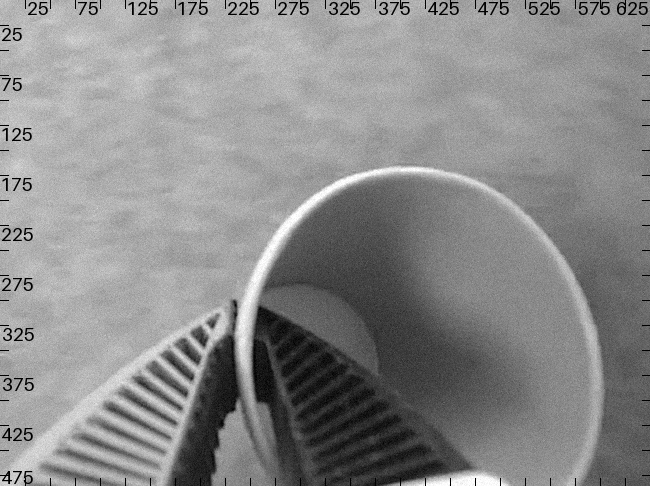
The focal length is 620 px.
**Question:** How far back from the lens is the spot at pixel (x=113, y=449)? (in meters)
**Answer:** 0.086 m

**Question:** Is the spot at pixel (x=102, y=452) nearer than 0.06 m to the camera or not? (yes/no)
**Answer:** no

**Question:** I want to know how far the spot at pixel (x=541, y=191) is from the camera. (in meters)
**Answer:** 0.238 m

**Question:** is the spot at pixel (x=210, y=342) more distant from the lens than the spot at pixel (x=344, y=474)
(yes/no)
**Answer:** yes

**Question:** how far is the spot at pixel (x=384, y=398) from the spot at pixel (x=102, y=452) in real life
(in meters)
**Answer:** 0.042 m

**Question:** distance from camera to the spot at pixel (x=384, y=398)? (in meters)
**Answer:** 0.098 m

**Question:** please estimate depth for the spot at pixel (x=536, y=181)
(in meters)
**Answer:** 0.239 m

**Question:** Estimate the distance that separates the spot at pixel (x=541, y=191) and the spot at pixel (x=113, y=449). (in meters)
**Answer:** 0.194 m

